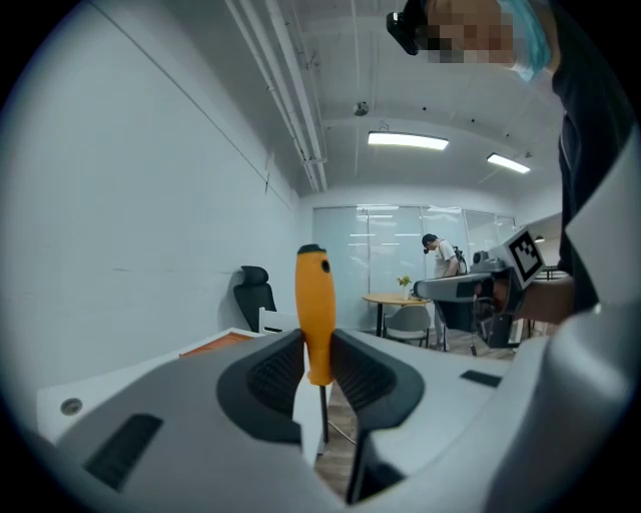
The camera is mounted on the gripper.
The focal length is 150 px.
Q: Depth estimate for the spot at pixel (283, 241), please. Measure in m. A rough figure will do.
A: approximately 2.26 m
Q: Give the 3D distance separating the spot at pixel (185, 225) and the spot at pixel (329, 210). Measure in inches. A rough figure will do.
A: approximately 104 in
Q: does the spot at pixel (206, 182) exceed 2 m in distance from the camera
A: no
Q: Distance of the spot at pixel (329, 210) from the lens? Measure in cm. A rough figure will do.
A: approximately 304 cm
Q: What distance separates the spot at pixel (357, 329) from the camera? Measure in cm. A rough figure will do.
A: approximately 267 cm
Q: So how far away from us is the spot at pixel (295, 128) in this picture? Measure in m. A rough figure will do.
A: approximately 1.47 m
